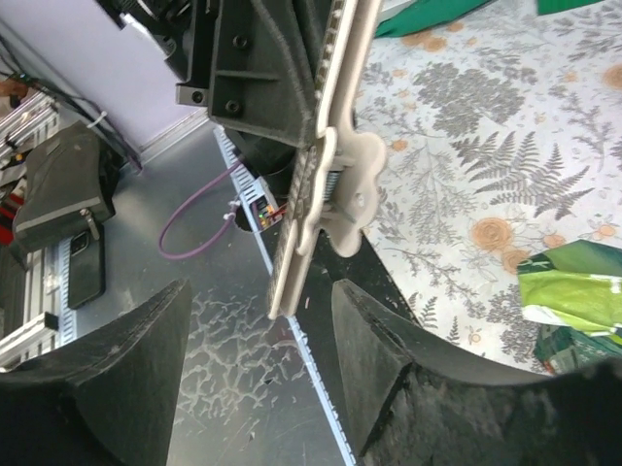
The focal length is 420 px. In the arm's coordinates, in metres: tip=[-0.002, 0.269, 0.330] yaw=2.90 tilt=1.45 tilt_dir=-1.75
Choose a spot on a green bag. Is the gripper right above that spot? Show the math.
Green bag: at (593, 286)
Where the gripper would land: (419, 420)
Error right in the image: about 0.130 m
Error up in the image: about 0.034 m
Image right, in the arm's axes = (cos(yaw), sin(yaw)) = (cos(2.90), sin(2.90)) = (-0.971, 0.239)
Image up, in the arm's axes = (-sin(yaw), cos(yaw)) = (-0.239, -0.971)
Move = error right * image right + error up * image up = 0.130 * (-0.971, 0.239) + 0.034 * (-0.239, -0.971) = (-0.134, -0.002) m
Goal = tip + move = (-0.002, 0.269) + (-0.134, -0.002) = (-0.136, 0.267) m
Length of the move = sqrt((-0.134)^2 + (-0.002)^2) = 0.134 m
Lined up (within 0.02 m)? 0.134 >= 0.02, so no
